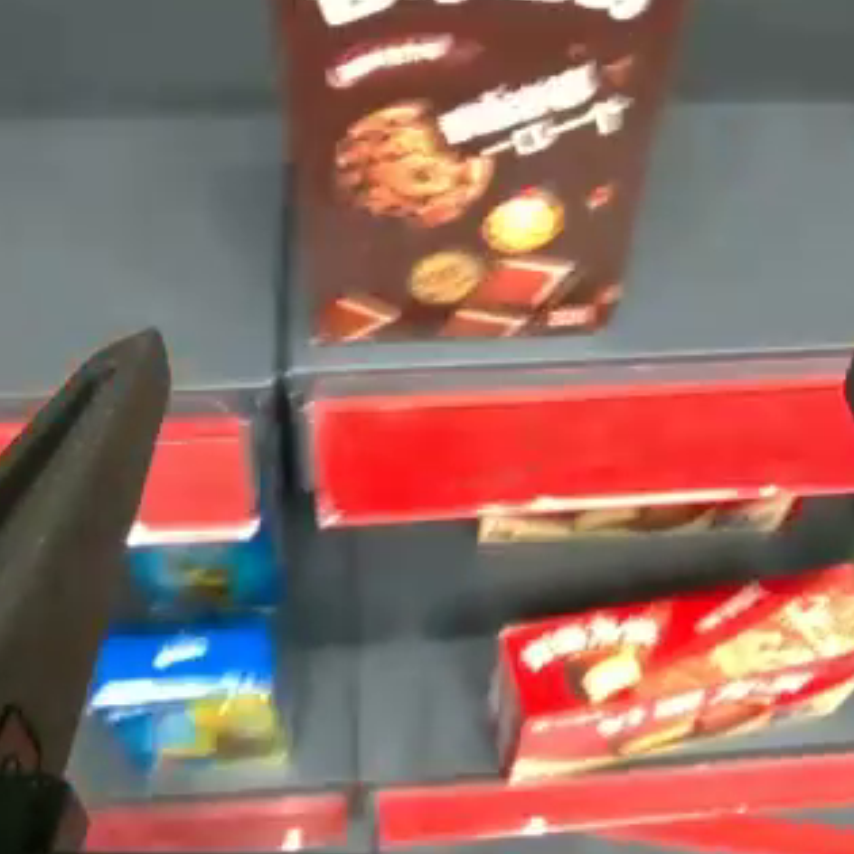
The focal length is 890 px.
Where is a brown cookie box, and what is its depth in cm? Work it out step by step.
Pixel: (486, 107)
Endpoints: (291, 122), (652, 122)
Span in pixels = 652 - 291 = 361 px
Real span: about 8.7 cm
Depth = focal length * real span / span in pixels = 890 * 8.7 / 361 = 21.4 cm
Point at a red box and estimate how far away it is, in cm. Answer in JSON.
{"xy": [700, 676], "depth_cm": 51.0}
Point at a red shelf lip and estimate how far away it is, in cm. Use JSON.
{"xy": [673, 432], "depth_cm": 26.8}
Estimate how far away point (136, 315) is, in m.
0.285
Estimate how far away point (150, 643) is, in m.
0.495
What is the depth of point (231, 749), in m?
0.542
